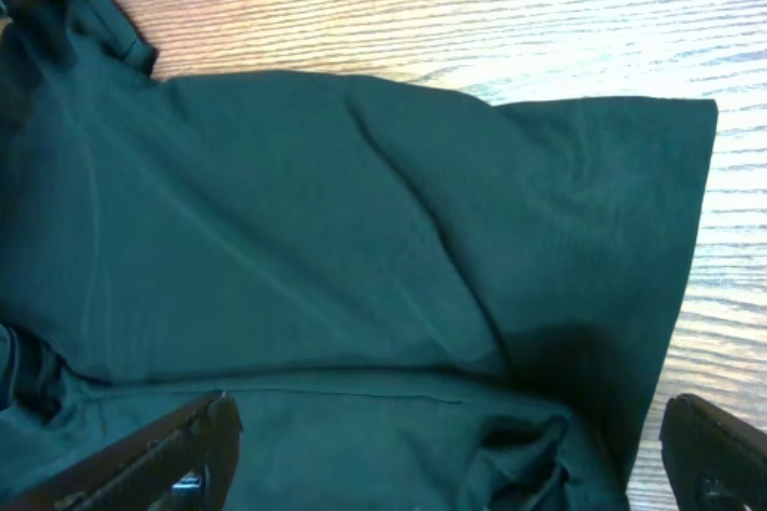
Q: The garment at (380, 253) sits on which side of the fingers, left or right?
A: left
Q: How far past the fingertips, in the pointing direction, is the garment? Roughly is fine.
A: 19 centimeters
